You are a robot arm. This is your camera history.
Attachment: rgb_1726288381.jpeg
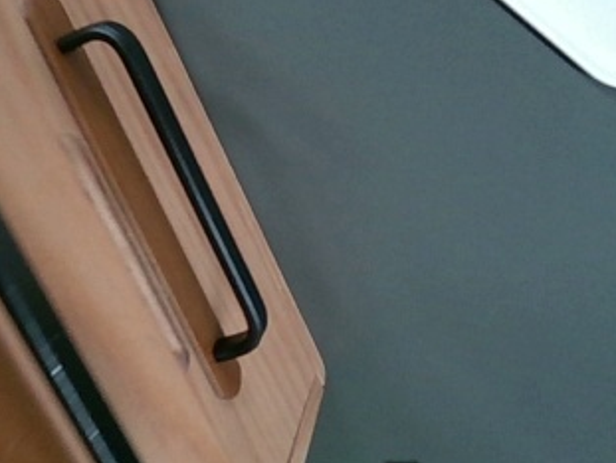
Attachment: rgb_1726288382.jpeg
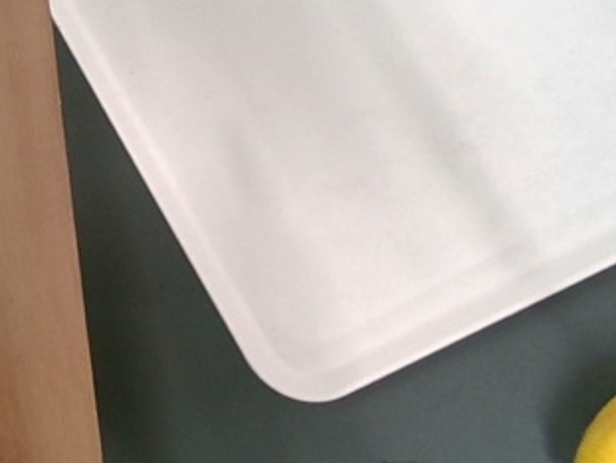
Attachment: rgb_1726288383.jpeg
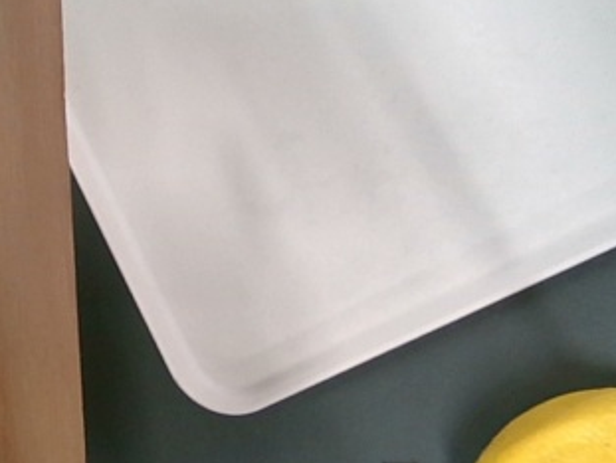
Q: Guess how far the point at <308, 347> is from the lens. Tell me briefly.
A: 35.9cm from the camera.
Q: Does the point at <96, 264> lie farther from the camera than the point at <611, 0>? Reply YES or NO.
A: YES
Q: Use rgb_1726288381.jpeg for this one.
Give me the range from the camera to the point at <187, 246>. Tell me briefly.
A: It's 36.7cm away.
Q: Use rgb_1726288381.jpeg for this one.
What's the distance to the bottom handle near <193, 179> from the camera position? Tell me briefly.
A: Maybe 33.3cm.
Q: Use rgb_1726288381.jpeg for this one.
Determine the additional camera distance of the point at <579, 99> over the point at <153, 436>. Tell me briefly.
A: About 12.3cm further away.
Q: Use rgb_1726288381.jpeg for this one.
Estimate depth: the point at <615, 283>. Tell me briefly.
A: It's about 45.5cm away.
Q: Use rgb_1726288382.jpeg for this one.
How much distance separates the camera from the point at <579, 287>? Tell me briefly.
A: Close to 32.8cm.
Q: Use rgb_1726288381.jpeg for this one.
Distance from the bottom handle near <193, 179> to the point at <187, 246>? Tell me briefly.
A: That's roughly 4.6cm.
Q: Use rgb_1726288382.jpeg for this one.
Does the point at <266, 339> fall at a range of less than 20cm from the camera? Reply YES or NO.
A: NO
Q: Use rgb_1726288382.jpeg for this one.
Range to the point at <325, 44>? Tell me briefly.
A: The depth is 34.2cm.
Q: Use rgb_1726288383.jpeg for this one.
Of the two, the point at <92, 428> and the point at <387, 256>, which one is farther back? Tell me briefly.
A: Probably the point at <92, 428>.
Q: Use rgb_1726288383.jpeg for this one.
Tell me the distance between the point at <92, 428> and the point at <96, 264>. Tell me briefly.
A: Just about 9.0cm.
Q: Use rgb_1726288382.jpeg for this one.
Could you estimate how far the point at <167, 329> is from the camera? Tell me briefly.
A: Depth: 39.0cm.
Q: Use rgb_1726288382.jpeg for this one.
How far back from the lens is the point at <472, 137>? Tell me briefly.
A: Depth: 33.0cm.
